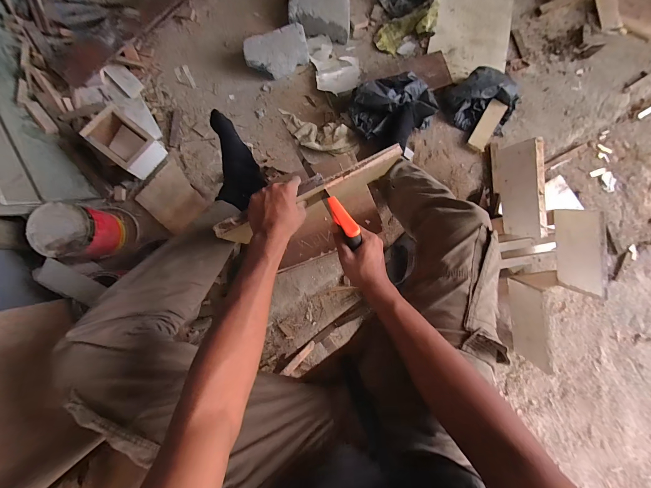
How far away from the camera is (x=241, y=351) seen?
0.33 m

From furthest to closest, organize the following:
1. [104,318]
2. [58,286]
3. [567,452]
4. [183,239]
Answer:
1. [567,452]
2. [58,286]
3. [183,239]
4. [104,318]

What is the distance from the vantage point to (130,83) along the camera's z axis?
94.0cm

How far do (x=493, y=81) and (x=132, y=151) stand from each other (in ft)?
3.77

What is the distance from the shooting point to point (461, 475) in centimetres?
33.7

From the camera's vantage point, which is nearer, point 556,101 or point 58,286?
point 58,286

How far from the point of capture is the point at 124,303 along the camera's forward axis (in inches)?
17.63

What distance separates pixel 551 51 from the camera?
969mm

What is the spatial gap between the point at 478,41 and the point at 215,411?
4.142 feet

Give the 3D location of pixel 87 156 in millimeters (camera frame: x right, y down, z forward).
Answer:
(-770, -284, 902)

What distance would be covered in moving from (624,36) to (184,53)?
151.2cm

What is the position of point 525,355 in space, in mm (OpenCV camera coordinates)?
(632, 352, 880)

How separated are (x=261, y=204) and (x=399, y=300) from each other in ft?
0.86

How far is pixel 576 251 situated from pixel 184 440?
1.04 meters

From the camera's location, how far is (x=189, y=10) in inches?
37.84

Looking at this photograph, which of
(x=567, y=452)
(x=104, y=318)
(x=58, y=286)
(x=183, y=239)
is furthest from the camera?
(x=567, y=452)

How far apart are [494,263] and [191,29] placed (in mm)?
1182

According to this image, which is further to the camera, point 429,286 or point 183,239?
point 183,239

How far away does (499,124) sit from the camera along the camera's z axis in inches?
36.84

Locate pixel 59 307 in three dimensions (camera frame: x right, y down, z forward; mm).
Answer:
(-685, 164, 716)

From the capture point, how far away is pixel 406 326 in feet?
1.30

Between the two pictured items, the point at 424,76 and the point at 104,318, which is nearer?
the point at 104,318

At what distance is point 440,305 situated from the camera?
1.433 ft
